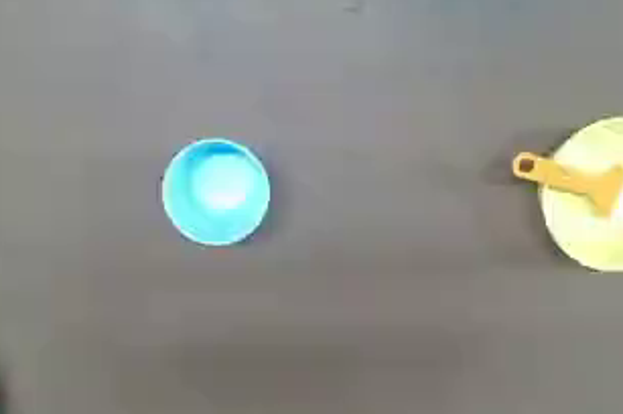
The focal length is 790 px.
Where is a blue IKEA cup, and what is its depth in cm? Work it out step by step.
Location: (216, 189)
Endpoints: (163, 191), (268, 191)
Size in the image = 268 - 163 = 105 px
Actual size ≈ 8.1 cm
Depth = focal length × actual size / size in the image = 790 × 8.1 / 105 = 60.9 cm
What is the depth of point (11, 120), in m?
0.639
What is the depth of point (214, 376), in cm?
67.2
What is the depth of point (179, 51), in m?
0.627
